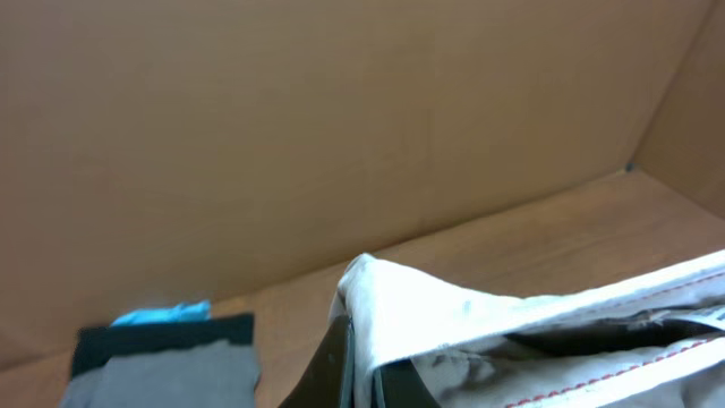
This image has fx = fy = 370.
Estimate depth: the point at (194,44).
[A] 461 millimeters
[B] 163 millimeters
[C] 97 millimeters
[D] 274 millimeters
[A]
In terms of distance from the camera, does the point at (219,159) exceed the point at (630,154)?
[A] No
[B] Yes
[A]
i need the depth for the point at (340,321)
[A] 191 millimeters
[B] 88 millimeters
[B]
Distance of the point at (47,212) from camera < 830 millimeters?
[A] No
[B] Yes
[B]
Depth to the point at (120,52), please.
[A] 245 millimeters
[B] 438 millimeters
[B]
What depth would a depth sensor at the camera report for the point at (264,112)?
[A] 305 millimeters
[B] 552 millimeters
[C] 1806 millimeters
[D] 999 millimeters
[B]
